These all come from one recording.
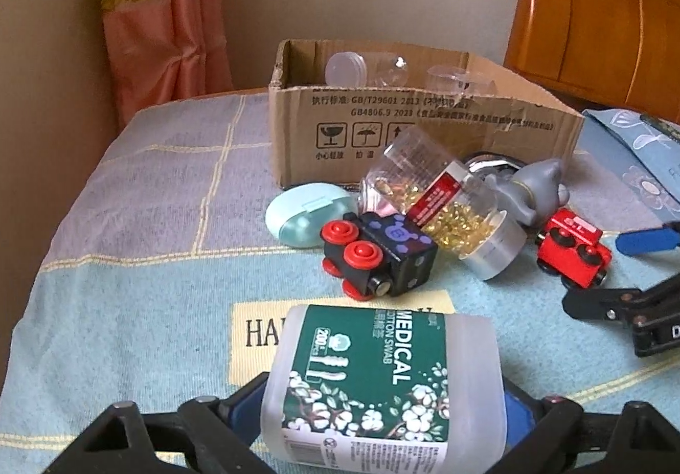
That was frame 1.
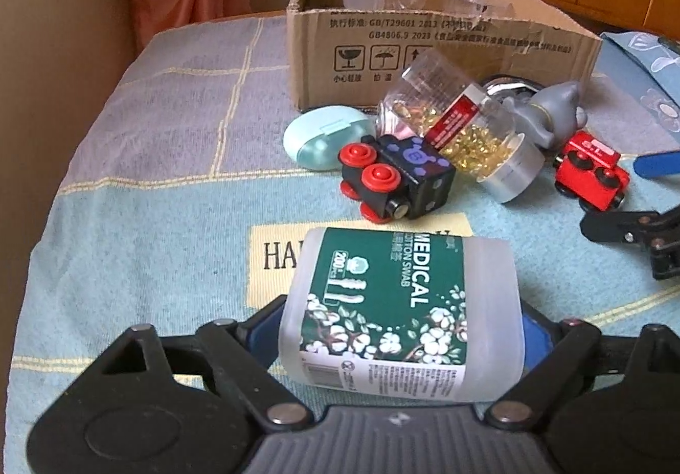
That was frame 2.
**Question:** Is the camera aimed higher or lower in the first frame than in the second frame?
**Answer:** Higher.

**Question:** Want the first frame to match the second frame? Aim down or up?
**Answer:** Down.

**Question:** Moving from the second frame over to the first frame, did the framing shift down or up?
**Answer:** Up.

